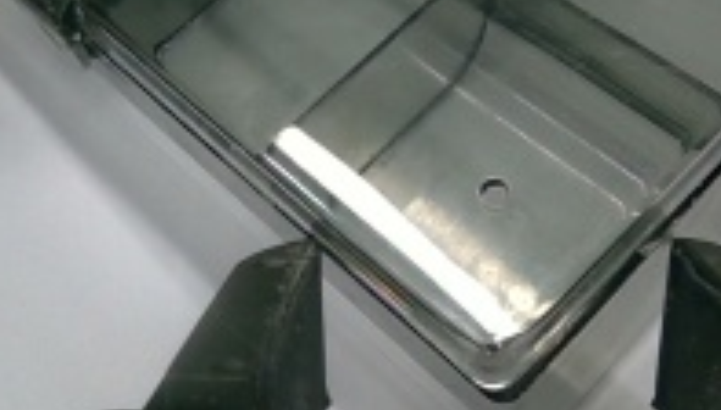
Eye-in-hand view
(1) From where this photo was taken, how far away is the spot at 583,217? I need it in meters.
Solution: 0.141 meters
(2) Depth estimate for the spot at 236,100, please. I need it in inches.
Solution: 6.8 inches
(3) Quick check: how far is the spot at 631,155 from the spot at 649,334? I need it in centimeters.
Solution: 3.5 centimeters
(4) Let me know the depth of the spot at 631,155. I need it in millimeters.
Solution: 145 millimeters
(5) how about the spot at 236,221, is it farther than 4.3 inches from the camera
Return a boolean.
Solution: true
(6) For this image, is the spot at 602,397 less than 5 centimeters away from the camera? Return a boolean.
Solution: false
